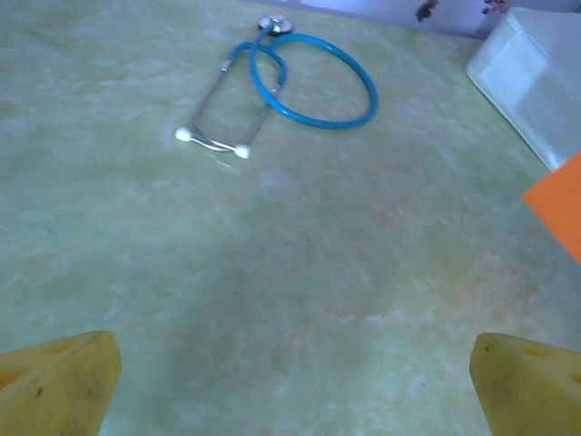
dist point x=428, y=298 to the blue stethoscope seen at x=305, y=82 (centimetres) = 27.8
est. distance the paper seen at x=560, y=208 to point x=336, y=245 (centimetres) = 18.5
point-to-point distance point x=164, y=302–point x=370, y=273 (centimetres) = 16.6
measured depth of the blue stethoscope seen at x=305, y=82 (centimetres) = 42.3
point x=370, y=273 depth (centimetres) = 30.3
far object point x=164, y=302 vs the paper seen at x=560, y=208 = paper seen at x=560, y=208
